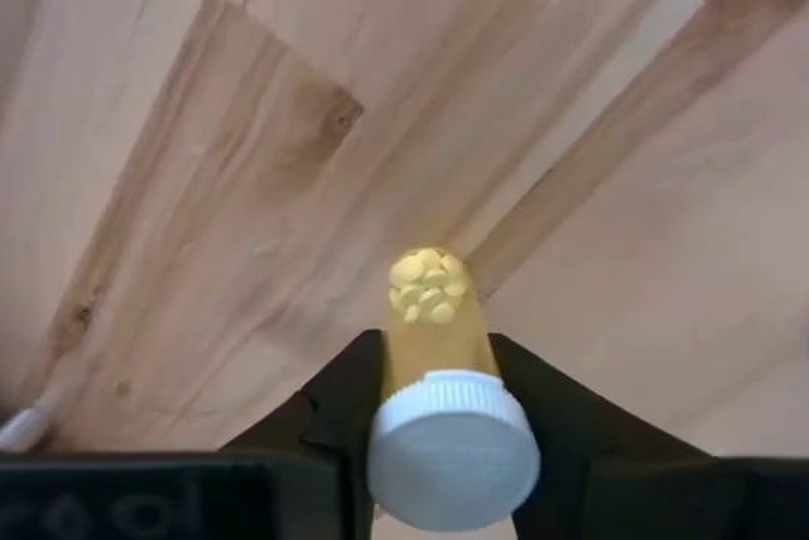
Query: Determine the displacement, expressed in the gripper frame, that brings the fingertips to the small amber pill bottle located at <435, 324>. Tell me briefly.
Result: Go 2 mm left, 12 mm up and 8 mm back.
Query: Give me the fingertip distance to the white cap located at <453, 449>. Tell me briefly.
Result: 39 mm in a straight line.
